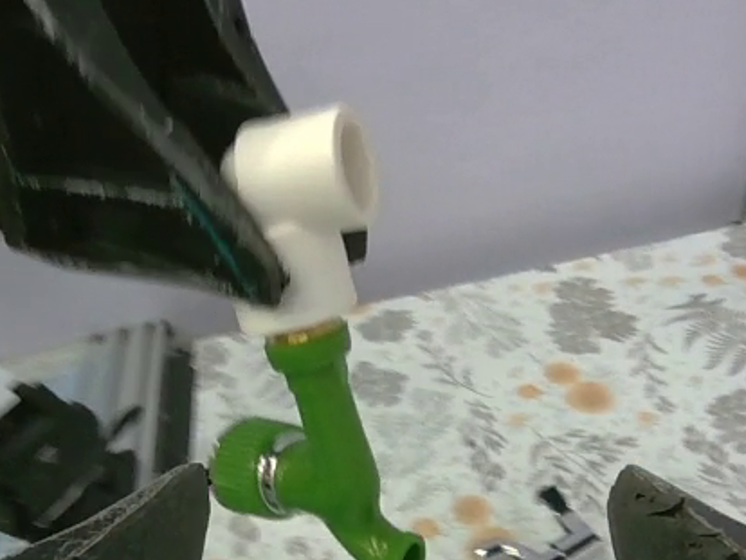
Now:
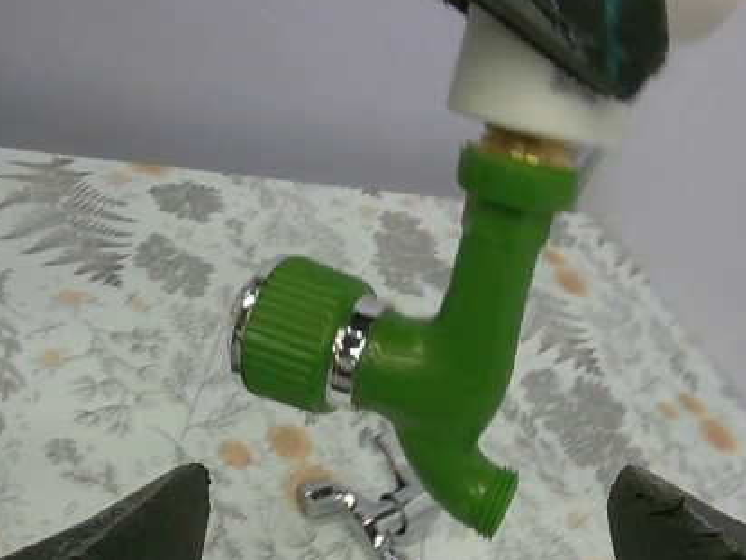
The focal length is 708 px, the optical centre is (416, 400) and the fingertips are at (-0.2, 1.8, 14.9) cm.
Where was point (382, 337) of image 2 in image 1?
[288, 461]
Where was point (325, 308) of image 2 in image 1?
[252, 448]
